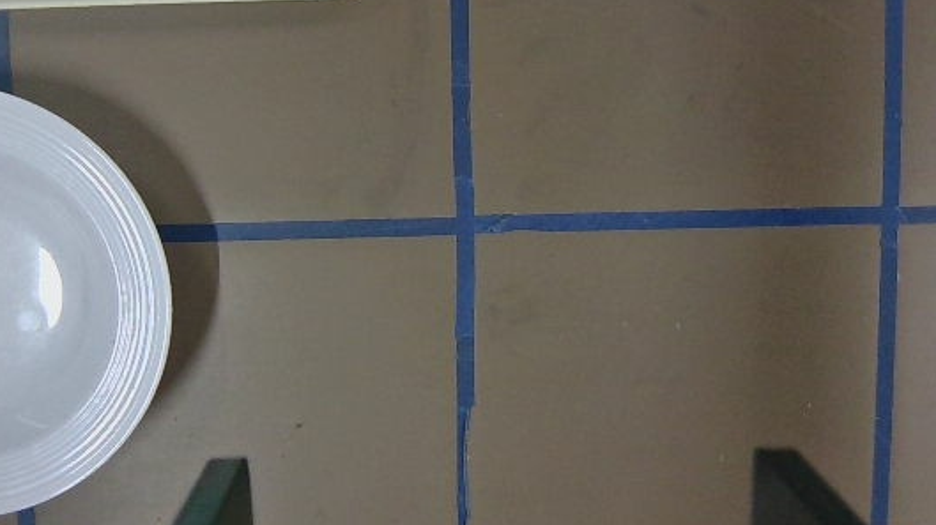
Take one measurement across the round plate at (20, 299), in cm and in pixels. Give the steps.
Physical span ≈ 21.7 cm
Edge pixels: (18, 99), (18, 508)
Span in pixels = 508 - 99 = 409 px
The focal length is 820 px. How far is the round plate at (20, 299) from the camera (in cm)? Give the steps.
Depth = focal length · physical span / span in pixels = 820 · 21.7 / 409 = 43.5 cm
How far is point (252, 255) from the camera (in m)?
0.456
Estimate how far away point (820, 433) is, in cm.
47.8
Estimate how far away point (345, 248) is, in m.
0.458
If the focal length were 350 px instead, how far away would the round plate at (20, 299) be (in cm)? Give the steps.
Depth = focal length · physical span / span in pixels = 350 · 21.7 / 409 = 18.6 cm
